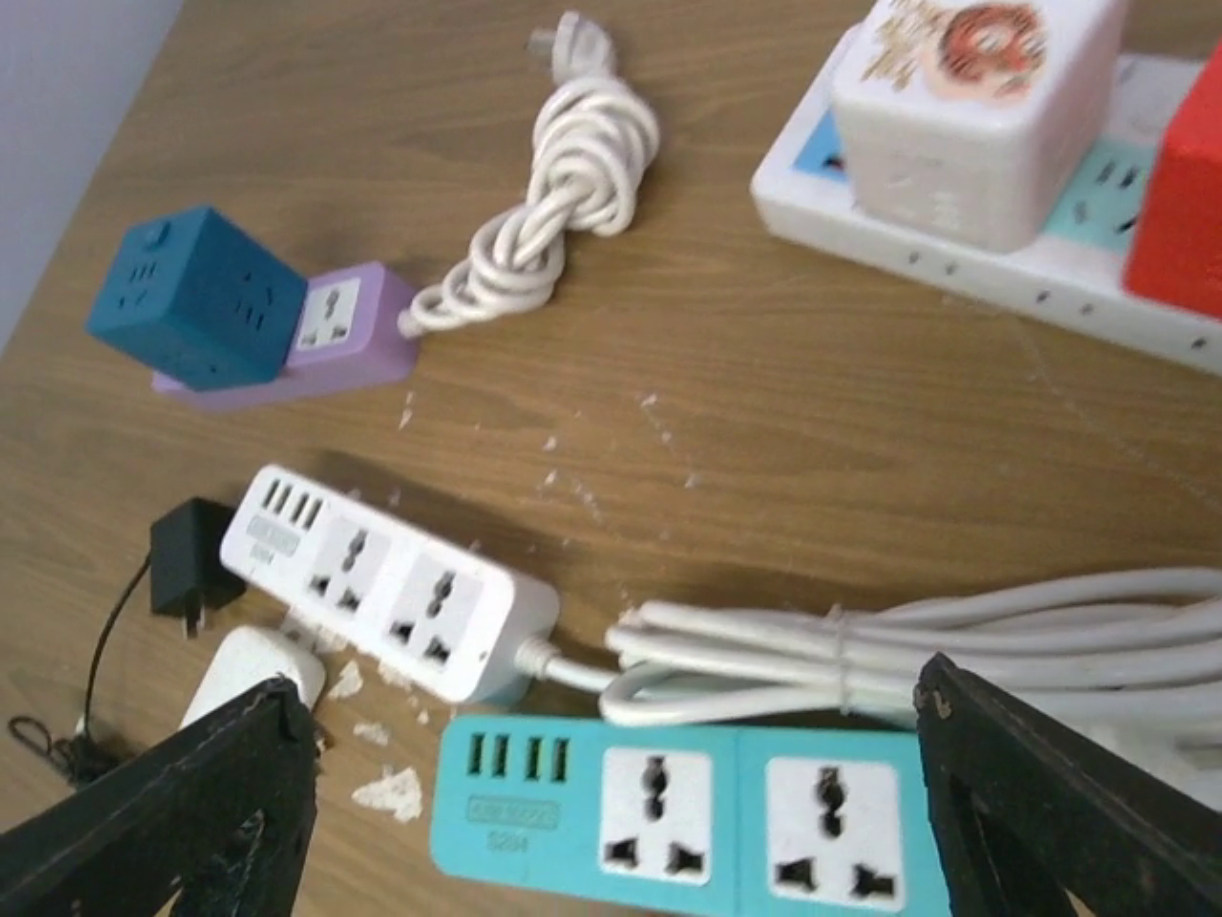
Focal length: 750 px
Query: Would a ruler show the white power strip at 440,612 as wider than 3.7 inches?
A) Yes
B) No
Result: B
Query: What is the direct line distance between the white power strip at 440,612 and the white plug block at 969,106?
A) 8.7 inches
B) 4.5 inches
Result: A
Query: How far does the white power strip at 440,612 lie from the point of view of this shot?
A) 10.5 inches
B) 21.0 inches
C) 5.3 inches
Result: A
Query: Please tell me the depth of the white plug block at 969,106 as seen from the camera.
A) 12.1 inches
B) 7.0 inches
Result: B
